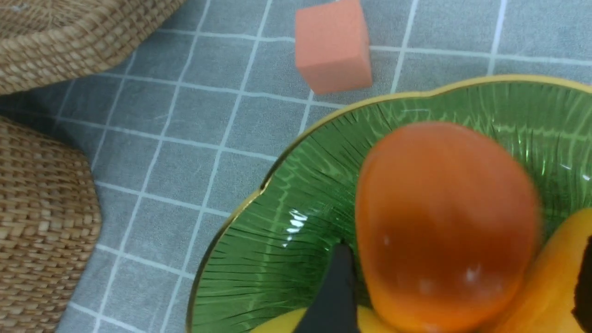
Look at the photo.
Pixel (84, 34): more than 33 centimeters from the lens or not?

No

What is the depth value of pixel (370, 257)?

About 14.3 centimeters from the camera.

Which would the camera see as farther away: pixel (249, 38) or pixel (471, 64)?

My answer is pixel (249, 38).

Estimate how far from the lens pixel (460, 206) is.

It's roughly 13.1 centimeters from the lens.

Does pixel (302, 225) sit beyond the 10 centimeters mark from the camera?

Yes

